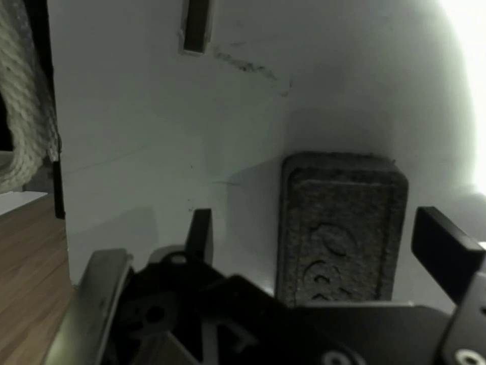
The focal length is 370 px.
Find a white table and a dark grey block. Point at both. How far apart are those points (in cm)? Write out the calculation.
White table: at (127, 111), depth ≈ 18.2 cm
Dark grey block: at (342, 227), depth ≈ 17.0 cm
Difference across the image ≈ 11.6 cm
Depth difference = 18.2 - 17.0 = 1.2 cm
Distance = sqrt(difference across the image^2 + depth difference^2) = sqrt(11.6^2 + 1.2^2) = 11.7 cm
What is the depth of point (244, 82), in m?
0.174
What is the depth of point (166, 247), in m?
0.198
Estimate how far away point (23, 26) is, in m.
0.187
